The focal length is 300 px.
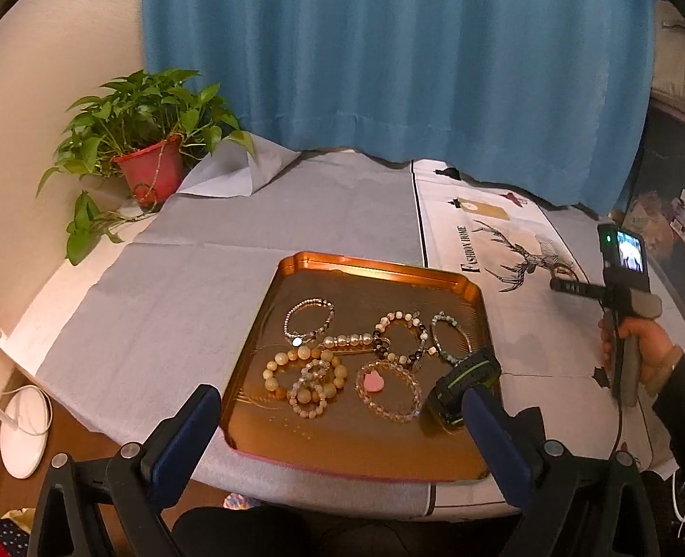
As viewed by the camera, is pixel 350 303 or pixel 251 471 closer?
pixel 251 471

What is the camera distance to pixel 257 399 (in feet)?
0.805

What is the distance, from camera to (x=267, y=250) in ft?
1.347

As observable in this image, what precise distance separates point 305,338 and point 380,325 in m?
0.078

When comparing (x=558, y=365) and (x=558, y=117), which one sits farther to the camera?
(x=558, y=117)

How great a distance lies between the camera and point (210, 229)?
0.455 metres

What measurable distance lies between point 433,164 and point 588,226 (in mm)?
443

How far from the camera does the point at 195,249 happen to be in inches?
16.31

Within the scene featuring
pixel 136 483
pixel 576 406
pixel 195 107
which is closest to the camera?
pixel 136 483

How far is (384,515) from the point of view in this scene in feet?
0.579

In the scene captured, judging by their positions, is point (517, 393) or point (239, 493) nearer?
point (239, 493)

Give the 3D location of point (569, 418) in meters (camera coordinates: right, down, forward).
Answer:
(0.244, 0.143, 0.218)

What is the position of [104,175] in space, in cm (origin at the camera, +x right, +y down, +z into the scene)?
(-48.0, -22.2, 42.9)

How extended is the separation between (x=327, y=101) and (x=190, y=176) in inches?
13.31

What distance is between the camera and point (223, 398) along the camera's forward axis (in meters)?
0.228

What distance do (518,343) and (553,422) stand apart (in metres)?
0.105

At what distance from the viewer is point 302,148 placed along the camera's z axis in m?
0.645

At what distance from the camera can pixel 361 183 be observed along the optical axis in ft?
1.924

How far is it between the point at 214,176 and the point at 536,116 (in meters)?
0.705

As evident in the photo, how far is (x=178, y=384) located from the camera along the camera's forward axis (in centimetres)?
24.9

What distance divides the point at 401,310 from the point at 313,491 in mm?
213

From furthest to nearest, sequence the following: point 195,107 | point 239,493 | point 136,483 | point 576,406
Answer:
point 195,107, point 576,406, point 239,493, point 136,483

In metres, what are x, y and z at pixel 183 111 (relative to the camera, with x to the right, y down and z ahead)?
(-0.273, -0.295, 0.399)
